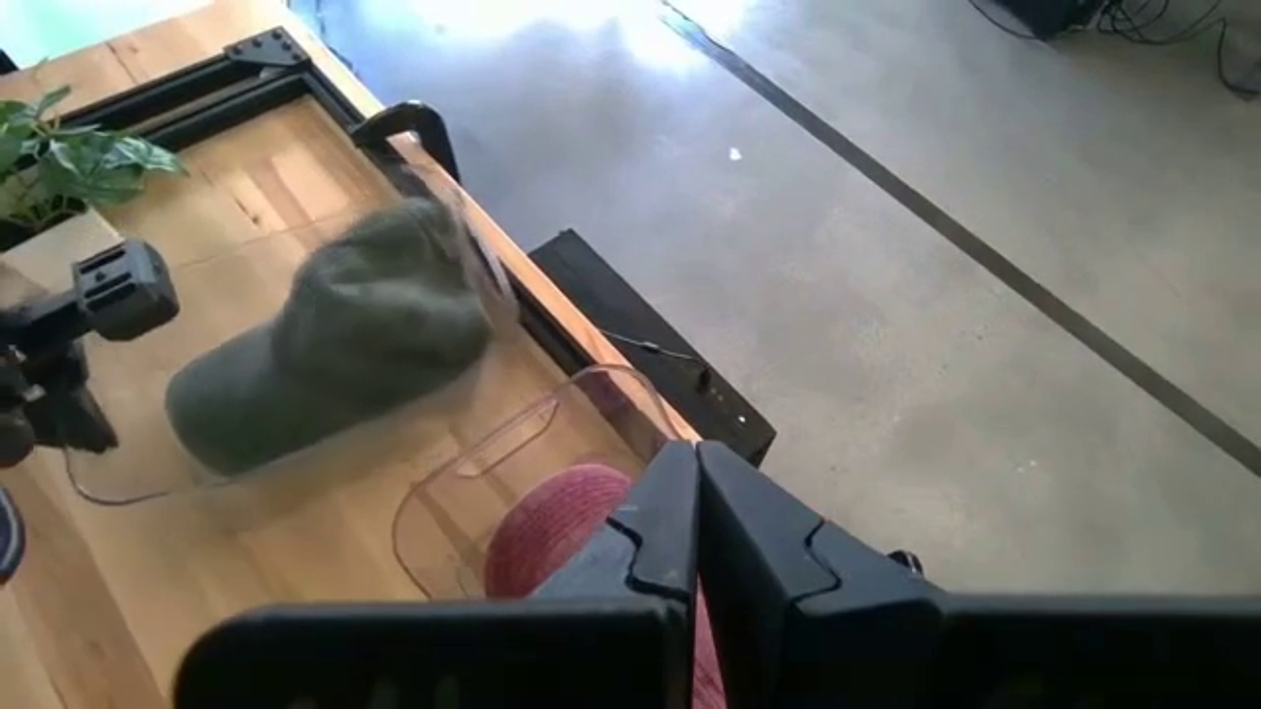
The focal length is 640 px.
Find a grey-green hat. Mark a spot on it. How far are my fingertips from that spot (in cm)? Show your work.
Where the fingertips would meet: pixel (701, 468), depth ≈ 10.9 cm
Grey-green hat: pixel (335, 345), depth ≈ 39.3 cm
Ahead = object depth - fingertip depth = 39.3 - 10.9 = 28.4 cm
Right of the fingertips ≈ -19.7 cm
Down from the fingertips ≈ -2.7 cm
Total distance = √(ahead² + right² + down²) = √(28.4² + (-19.7)² + (-2.7)²) = 34.7 cm
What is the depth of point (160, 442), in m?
0.456
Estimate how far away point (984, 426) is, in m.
1.458
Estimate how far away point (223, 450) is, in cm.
40.4
